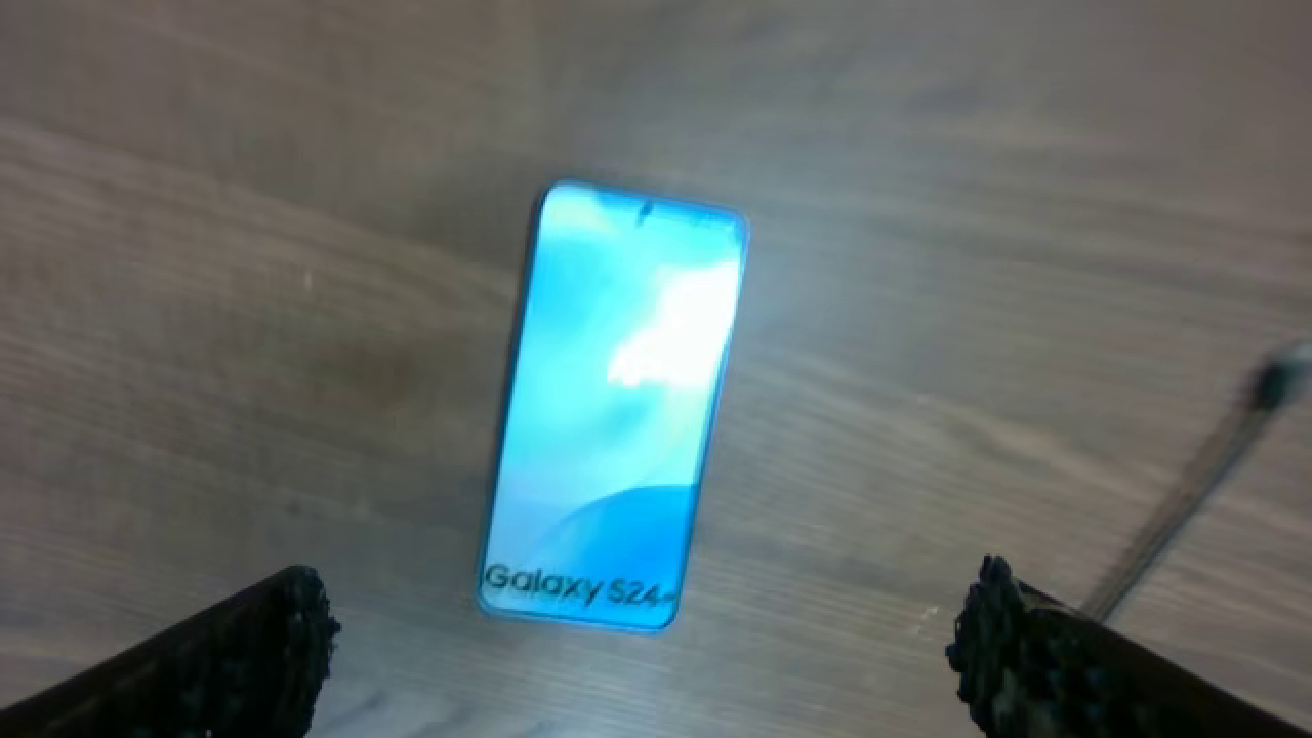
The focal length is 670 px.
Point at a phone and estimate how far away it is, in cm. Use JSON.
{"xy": [613, 400], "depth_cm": 24.5}
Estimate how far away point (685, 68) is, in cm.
24.9
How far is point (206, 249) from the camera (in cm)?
23.3
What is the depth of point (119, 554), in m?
0.237
